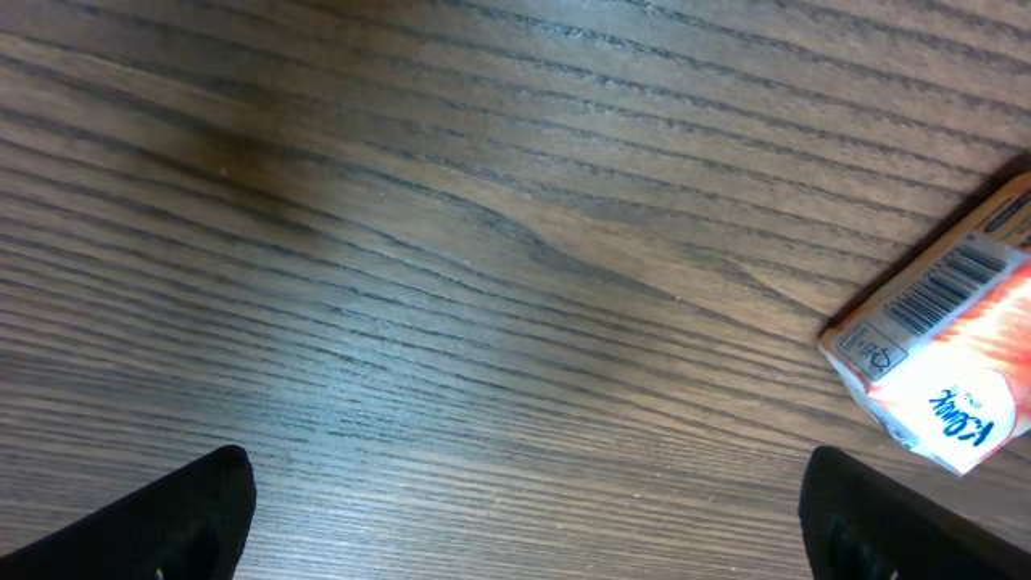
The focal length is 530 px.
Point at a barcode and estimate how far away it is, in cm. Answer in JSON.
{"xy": [964, 271], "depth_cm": 13.3}
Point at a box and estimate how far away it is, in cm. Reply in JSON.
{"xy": [928, 348], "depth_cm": 13.2}
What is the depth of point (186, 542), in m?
0.072
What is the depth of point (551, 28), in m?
0.108
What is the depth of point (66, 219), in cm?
11.2
